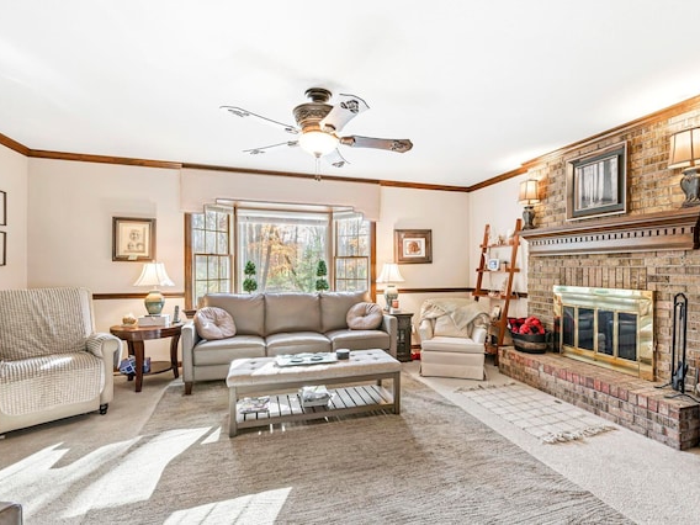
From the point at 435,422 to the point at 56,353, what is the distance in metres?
3.30

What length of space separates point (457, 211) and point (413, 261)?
1.08 meters

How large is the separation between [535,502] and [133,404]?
10.9 ft

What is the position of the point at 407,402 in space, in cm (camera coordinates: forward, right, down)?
(345, 52, 127)

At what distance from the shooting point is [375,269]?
5493 mm

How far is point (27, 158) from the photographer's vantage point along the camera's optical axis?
4288 millimetres

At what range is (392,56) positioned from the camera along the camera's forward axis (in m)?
2.28

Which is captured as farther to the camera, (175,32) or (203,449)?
(203,449)

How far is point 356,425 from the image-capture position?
9.77 feet

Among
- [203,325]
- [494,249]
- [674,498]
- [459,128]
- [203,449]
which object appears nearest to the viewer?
[674,498]

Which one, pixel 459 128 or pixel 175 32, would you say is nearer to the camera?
pixel 175 32

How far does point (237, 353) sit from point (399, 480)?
2307mm

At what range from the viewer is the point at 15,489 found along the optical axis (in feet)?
7.34

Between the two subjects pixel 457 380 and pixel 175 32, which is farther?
pixel 457 380

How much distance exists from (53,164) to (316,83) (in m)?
3.48

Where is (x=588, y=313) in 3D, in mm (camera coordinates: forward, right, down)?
(3737, 2391, 513)

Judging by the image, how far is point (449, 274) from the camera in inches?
228

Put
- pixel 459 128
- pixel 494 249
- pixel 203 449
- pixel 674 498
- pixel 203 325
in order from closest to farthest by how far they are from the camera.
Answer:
pixel 674 498
pixel 203 449
pixel 459 128
pixel 203 325
pixel 494 249

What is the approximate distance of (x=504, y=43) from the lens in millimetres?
2144

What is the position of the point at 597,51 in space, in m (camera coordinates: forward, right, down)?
(2.18, 1.44, -1.23)

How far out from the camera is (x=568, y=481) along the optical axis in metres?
2.17

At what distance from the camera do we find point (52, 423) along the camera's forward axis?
3.14 metres

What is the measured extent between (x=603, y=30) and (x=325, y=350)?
3528 mm
